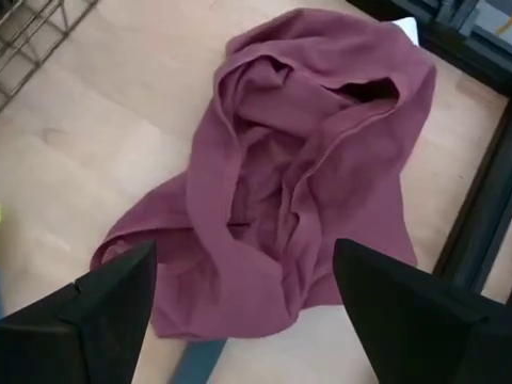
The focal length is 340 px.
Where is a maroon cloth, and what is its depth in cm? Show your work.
Position in the image: (294, 160)
Edges: (203, 339), (400, 29)
Size in the image = √((400 − 203)² + (339 − 29)²) = 367 px
True size ≈ 20.1 cm
Depth = focal length × true size / size in the image = 340 × 20.1 / 367 = 18.6 cm
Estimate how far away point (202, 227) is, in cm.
18.6
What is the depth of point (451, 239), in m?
0.235
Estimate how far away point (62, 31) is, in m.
0.231
